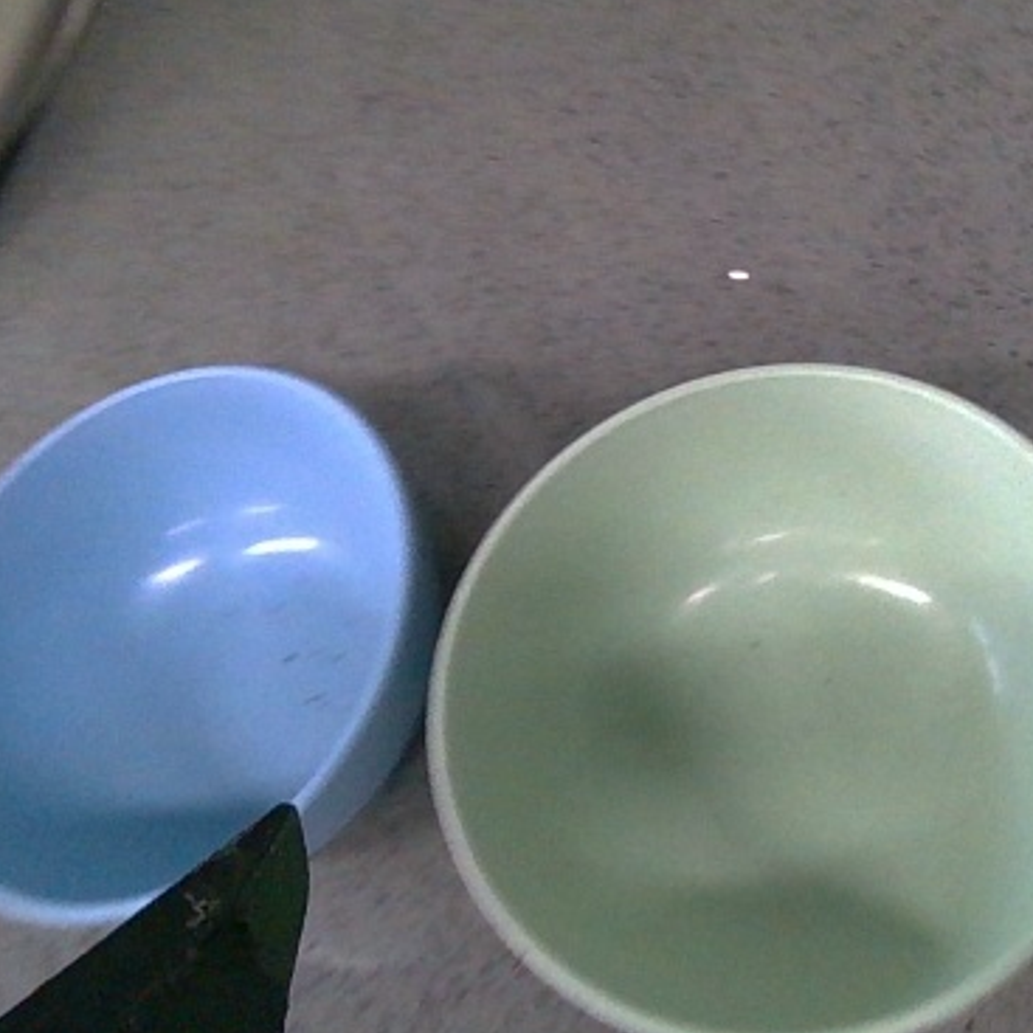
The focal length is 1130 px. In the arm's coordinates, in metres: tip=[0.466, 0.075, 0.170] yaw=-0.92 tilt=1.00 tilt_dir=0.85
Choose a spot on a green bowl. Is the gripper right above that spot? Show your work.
Green bowl: pixel (789, 691)
Spot straight below the gripper: (892, 998)
Offset right in the image ≈ -0.018 m
Offset up in the image ≈ 0.067 m
Image right, in the arm's axes = (cos(yaw), sin(yaw)) = (cos(-0.92), sin(-0.92)) = (0.606, -0.796)
Image up, in the arm's axes = (-sin(yaw), cos(yaw)) = (0.796, 0.606)
Move = offset right × image right + offset up × image up = -0.018 × (0.606, -0.796) + 0.067 × (0.796, 0.606) = (0.042, 0.055) m
Goal = tip + move = (0.466, 0.075) + (0.042, 0.055) = (0.508, 0.130) m
Distance to move = √(0.042² + 0.055²) = 0.069 m
Lined up (within 0.02 m)? 0.069 ≥ 0.02, so no
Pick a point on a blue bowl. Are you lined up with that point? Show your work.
Blue bowl: pixel (170, 640)
Spot straight below the gripper: (892, 998)
Offset right in the image ≈ -0.184 m
Offset up in the image ≈ 0.091 m
Image right, in the arm's axes = (cos(yaw), sin(yaw)) = (cos(-0.92), sin(-0.92)) = (0.606, -0.796)
Image up, in the arm's axes = (-sin(yaw), cos(yaw)) = (0.796, 0.606)
Move = offset right × image right + offset up × image up = -0.184 × (0.606, -0.796) + 0.091 × (0.796, 0.606) = (-0.039, 0.202) m
Goal = tip + move = (0.466, 0.075) + (-0.039, 0.202) = (0.427, 0.277) m
Distance to move = √((-0.039)² + 0.202²) = 0.206 m
Lined up (within 0.02 m)? 0.206 ≥ 0.02, so no
